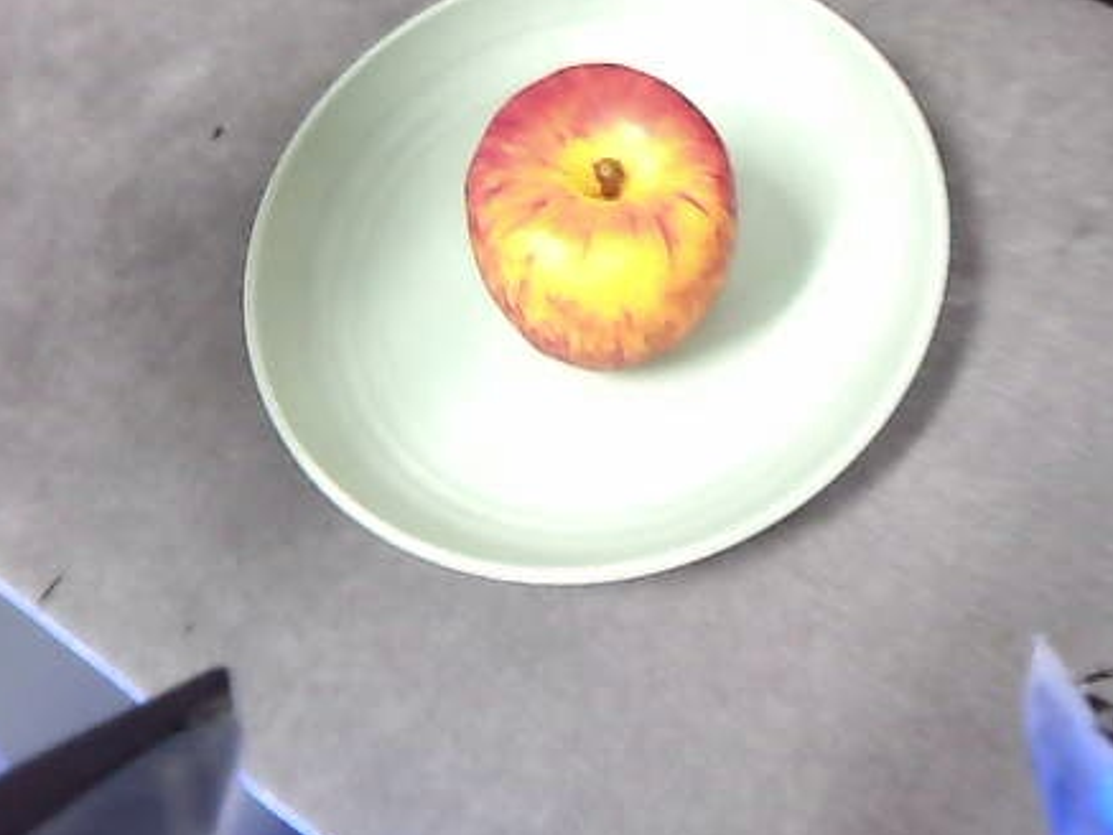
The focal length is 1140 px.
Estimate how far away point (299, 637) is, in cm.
31.8
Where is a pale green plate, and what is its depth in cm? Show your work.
Position in the image: (513, 464)
Opposite edges: (248, 268), (943, 268)
Apparent size = 943 − 248 = 695 px
Physical size ≈ 19.4 cm
Distance = focal length × physical size ÷ apparent size = 1140 × 19.4 ÷ 695 = 31.8 cm
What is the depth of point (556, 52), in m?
0.36
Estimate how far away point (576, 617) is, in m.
0.31
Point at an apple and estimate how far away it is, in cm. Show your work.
Position in the image: (599, 179)
Opposite edges: (601, 64), (601, 367)
Apparent size = 367 − 64 = 303 px
Physical size ≈ 7.4 cm
Distance = focal length × physical size ÷ apparent size = 1140 × 7.4 ÷ 303 = 27.8 cm
